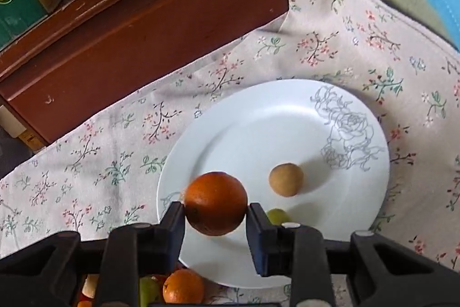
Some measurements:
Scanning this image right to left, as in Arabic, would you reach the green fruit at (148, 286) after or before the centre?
After.
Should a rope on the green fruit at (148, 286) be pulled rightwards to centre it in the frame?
Yes.
